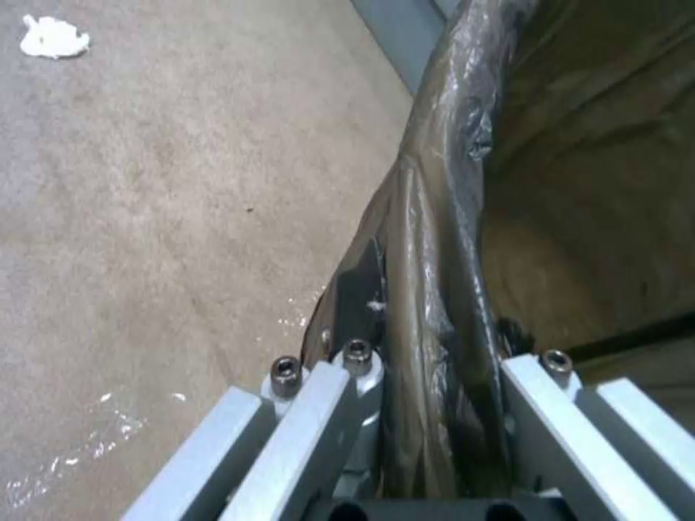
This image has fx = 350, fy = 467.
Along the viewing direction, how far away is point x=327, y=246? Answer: The z-distance from the camera to point x=327, y=246 is 61.8 centimetres.
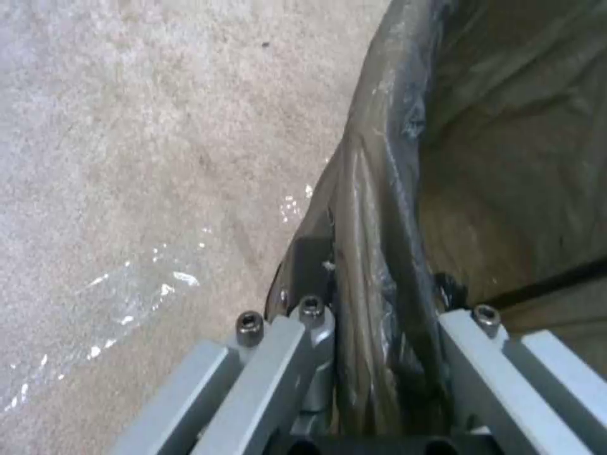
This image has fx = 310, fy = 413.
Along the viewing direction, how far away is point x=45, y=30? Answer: The z-distance from the camera to point x=45, y=30 is 31.4 centimetres.
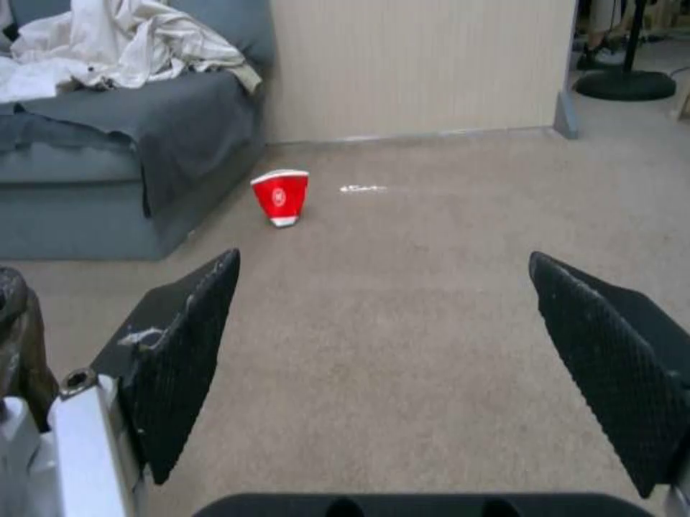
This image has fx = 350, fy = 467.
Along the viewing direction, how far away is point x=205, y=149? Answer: The z-distance from the camera to point x=205, y=149 is 94.9 centimetres.
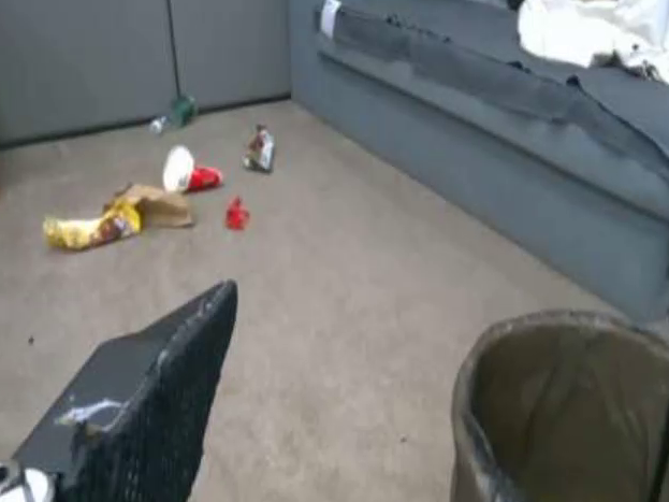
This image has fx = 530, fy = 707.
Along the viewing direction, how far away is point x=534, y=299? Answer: The z-distance from the camera to point x=534, y=299 is 100.9 centimetres.
